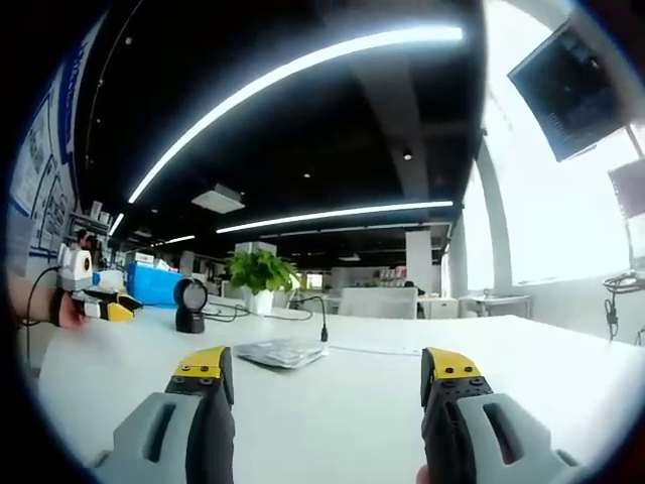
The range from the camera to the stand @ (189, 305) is forty-one centimetres.
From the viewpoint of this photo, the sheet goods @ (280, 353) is thirty-four centimetres away.
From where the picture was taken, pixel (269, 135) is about two hundred fifty-one centimetres away.
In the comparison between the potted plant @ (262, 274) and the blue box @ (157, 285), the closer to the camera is the blue box.
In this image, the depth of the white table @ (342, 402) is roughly twenty-one centimetres.
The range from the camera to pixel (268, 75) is one hundred thirty-five centimetres.
